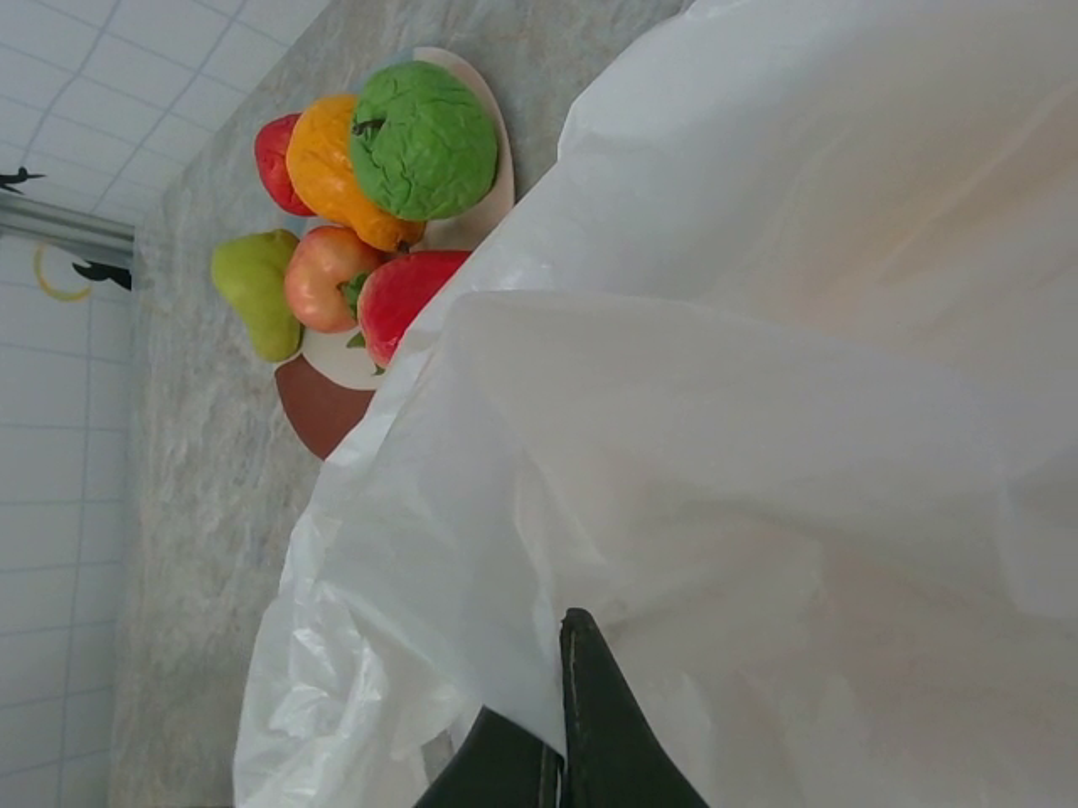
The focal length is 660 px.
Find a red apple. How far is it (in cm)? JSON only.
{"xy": [272, 143], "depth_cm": 38.2}
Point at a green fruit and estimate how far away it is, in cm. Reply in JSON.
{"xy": [425, 135], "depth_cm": 28.5}
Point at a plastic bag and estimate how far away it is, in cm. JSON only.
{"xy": [747, 408], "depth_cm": 20.2}
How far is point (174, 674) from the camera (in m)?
0.571
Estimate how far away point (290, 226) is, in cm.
49.3
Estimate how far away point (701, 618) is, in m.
0.194
